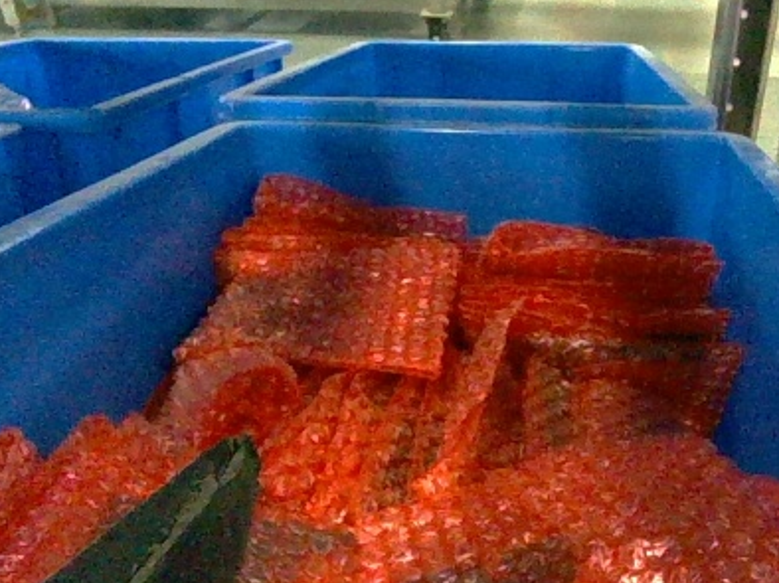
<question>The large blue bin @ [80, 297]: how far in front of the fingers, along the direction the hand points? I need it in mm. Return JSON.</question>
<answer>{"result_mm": 225}</answer>
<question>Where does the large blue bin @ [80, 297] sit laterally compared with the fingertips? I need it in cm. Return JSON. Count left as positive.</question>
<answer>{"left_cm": 20.0}</answer>
